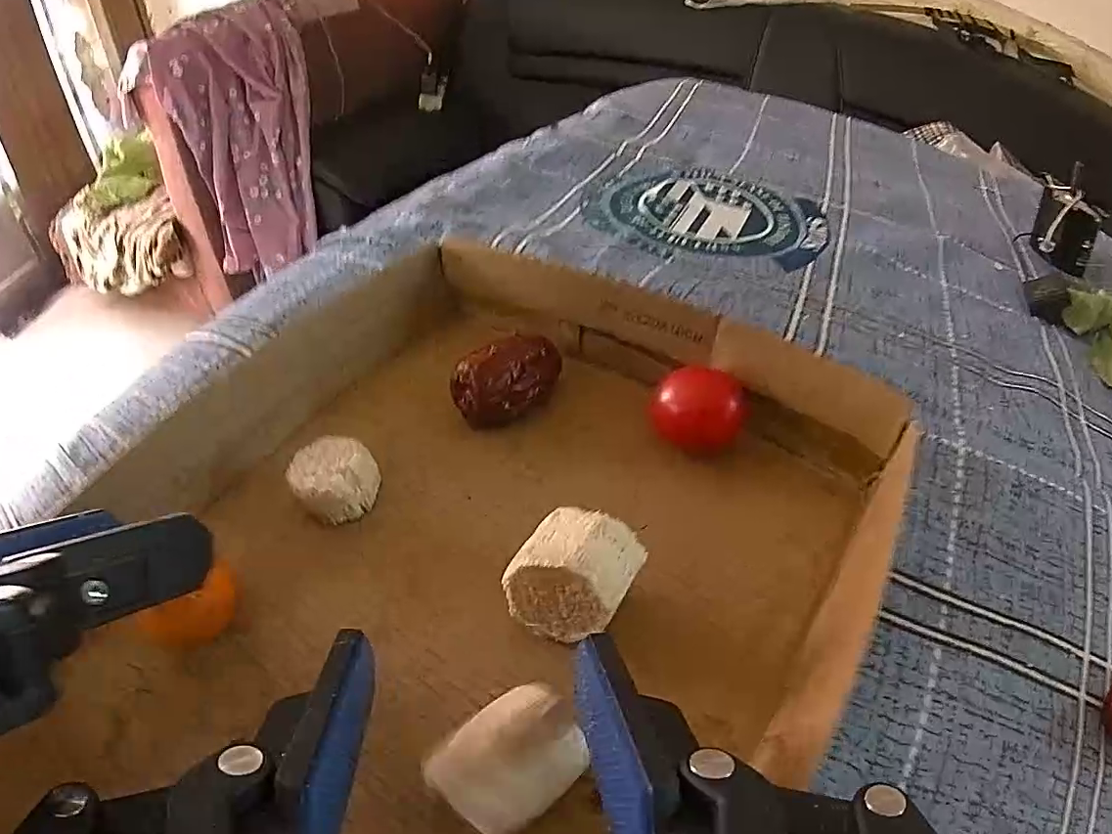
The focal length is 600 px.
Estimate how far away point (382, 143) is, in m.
1.22
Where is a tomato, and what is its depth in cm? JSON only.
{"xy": [697, 408], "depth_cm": 18.2}
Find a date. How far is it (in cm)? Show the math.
Position in the image: (507, 378)
Endpoints: (489, 343), (525, 417)
Size in pixels = sqrt((525 - 489)^2 + (417 - 343)^2) = 82 px
Physical size ≈ 2.9 cm
Depth = focal length * physical size / size in pixels = 600 * 2.9 / 82 = 21.2 cm
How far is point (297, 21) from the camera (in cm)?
105.2
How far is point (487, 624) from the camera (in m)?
0.16
